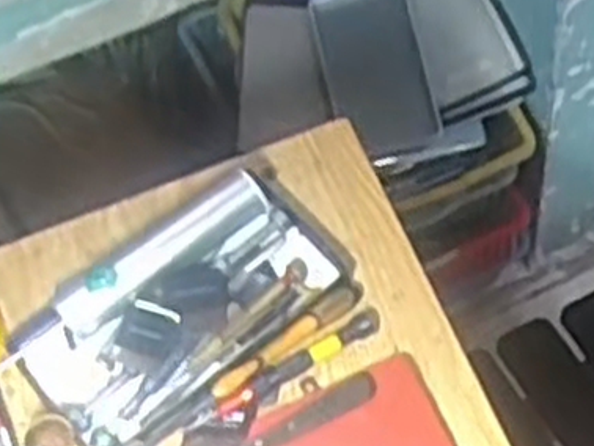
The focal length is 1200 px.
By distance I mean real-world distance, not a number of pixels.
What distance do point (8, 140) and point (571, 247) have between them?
63.9cm

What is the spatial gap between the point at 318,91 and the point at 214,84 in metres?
0.152

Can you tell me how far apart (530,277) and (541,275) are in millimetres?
18

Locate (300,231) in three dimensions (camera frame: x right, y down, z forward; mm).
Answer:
(3, 6, 758)

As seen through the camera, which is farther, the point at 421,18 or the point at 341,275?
the point at 421,18

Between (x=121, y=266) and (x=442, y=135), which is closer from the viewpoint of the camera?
(x=121, y=266)

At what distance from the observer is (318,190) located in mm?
771

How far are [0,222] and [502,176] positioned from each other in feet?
1.669

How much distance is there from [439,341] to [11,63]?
1.091 feet

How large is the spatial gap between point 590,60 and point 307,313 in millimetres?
484

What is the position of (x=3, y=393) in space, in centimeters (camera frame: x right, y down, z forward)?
(-17.1, 10.1, 72.4)

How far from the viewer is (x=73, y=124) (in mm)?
1316

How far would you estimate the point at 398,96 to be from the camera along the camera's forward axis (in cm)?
115.1

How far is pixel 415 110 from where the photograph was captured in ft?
3.767

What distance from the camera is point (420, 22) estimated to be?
3.771 ft

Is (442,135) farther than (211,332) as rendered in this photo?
Yes

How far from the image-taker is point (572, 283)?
4.762 feet

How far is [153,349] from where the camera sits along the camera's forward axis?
71.6 centimetres

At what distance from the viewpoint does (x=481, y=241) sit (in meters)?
1.230

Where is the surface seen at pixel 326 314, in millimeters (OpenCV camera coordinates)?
(18, 56, 724)

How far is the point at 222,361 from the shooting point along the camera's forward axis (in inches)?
28.47
